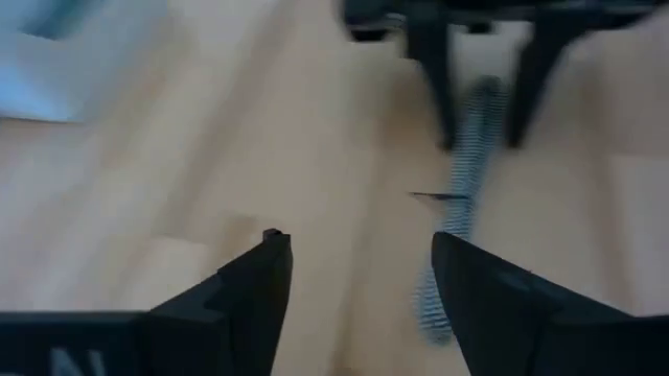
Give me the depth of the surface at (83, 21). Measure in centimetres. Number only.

28.2

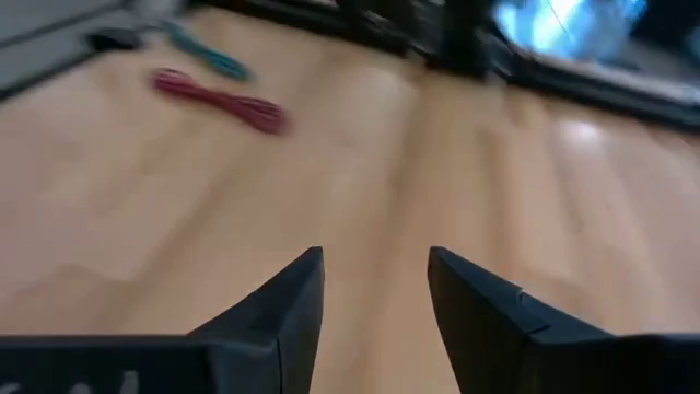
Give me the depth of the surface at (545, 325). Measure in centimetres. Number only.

6.2

